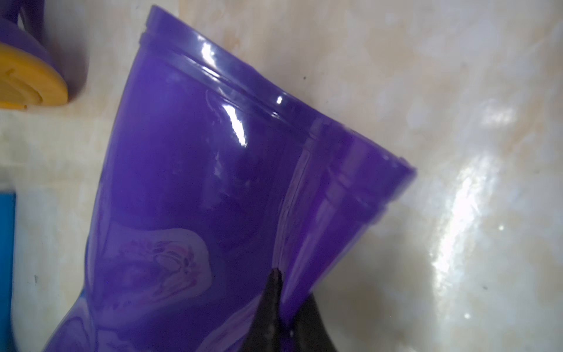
How far from the camera would you say the point at (382,105) is?
88 millimeters
What's the camera depth reading for the point at (470,220)?
76 millimeters
Kindly provide the distance between the point at (452,259) and the point at (382,105).
66 millimeters
Let me know the depth of the point at (394,213).
87 millimeters
How far is the point at (452,259) from me, looking through this camera?
79 millimeters
